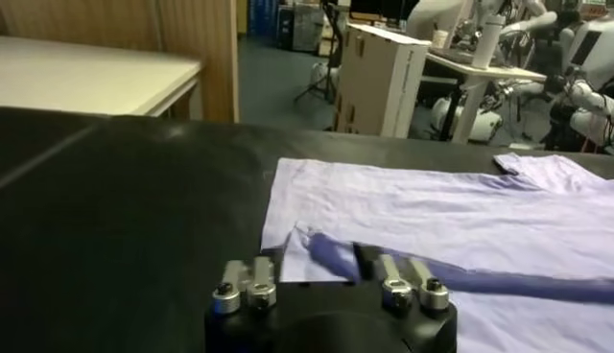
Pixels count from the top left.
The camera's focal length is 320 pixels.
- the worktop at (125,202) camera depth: 33.0 centimetres
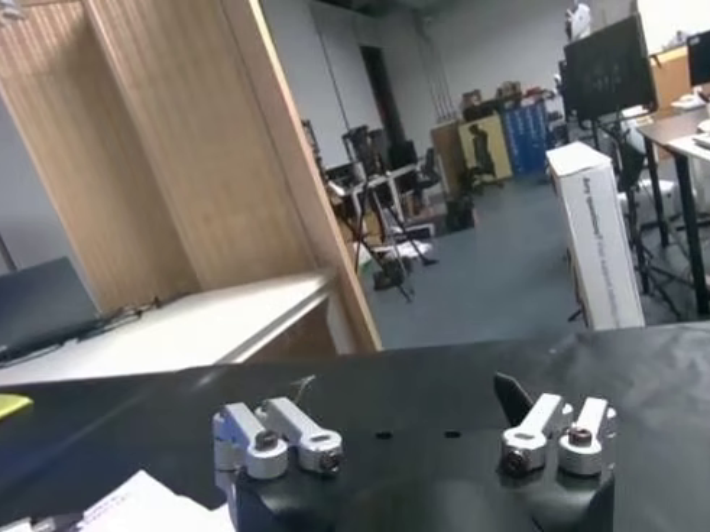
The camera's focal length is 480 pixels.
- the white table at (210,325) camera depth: 119.8 centimetres
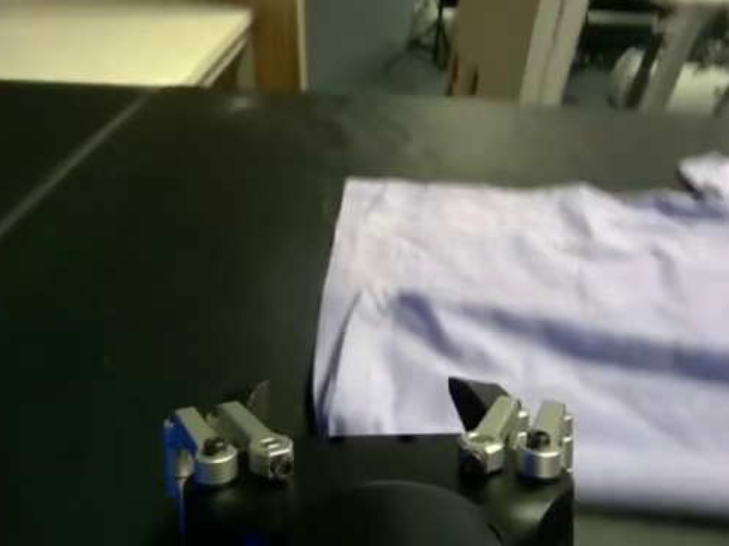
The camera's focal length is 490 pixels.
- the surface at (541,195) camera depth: 45.7 centimetres
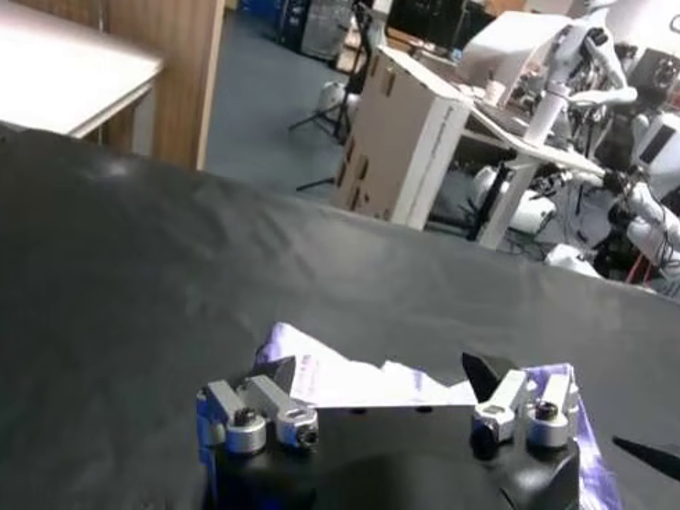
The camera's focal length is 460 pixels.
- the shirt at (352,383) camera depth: 30.5 centimetres
